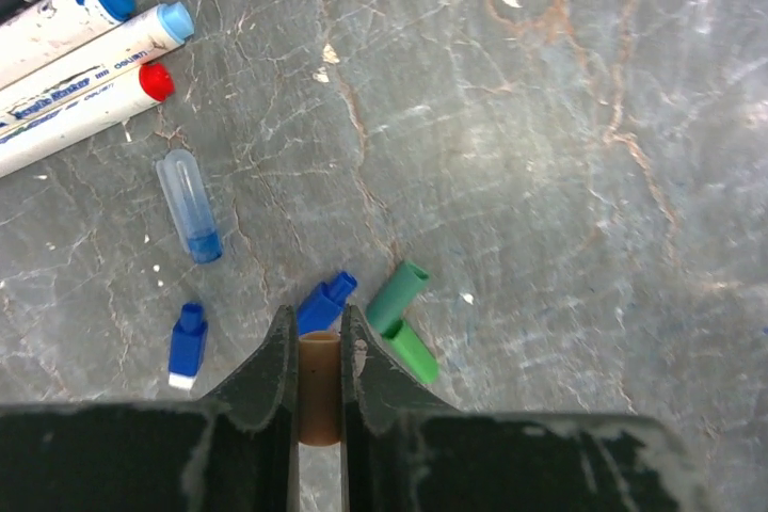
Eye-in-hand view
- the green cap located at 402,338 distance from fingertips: 0.057 m
